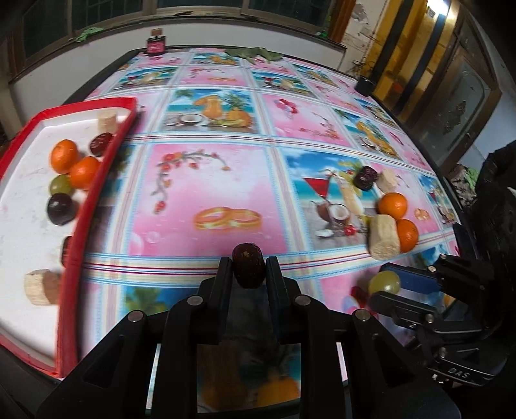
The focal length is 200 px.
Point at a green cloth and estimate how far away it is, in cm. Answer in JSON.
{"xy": [255, 53], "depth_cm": 45.2}
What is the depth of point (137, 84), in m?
0.277
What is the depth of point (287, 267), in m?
0.146
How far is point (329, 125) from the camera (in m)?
0.286
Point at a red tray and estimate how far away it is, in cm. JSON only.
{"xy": [97, 190], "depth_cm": 12.9}
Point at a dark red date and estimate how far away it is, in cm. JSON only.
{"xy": [247, 269], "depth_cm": 11.7}
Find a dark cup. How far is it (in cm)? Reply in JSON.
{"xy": [364, 85], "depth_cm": 46.4}
